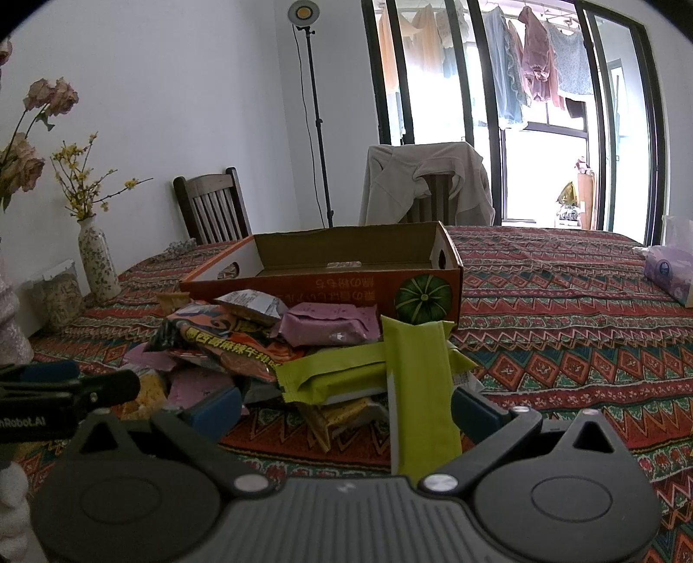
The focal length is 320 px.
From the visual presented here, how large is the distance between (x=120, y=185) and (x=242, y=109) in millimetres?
887

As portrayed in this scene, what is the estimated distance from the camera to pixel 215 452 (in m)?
0.07

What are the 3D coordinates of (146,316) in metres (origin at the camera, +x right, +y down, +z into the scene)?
(-0.320, 0.006, 0.444)

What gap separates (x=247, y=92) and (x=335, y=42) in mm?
770

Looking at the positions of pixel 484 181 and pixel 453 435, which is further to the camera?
pixel 484 181

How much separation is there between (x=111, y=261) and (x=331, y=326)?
60.5 centimetres

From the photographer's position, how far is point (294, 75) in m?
1.64

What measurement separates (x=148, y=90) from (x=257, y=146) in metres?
0.81

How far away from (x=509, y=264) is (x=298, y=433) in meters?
0.43

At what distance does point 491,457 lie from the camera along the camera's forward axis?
6.4 centimetres

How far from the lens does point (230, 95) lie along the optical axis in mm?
1180

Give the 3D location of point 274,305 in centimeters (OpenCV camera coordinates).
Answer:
(-6.6, -0.7, 28.8)

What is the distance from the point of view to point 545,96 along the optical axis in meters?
2.20

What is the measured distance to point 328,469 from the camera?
193 millimetres

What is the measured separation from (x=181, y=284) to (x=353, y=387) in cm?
26.6

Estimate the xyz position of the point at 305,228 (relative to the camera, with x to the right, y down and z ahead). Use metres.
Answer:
(-0.278, -0.570, 2.105)

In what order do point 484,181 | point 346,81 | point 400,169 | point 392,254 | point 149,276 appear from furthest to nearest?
point 346,81 > point 400,169 > point 484,181 > point 149,276 > point 392,254

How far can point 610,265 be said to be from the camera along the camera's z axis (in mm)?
442

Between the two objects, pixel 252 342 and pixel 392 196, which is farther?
pixel 392 196

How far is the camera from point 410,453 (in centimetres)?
16.0

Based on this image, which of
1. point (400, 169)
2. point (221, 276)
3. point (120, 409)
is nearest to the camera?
point (120, 409)

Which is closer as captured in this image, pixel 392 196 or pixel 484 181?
pixel 484 181

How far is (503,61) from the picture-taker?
5.675 feet
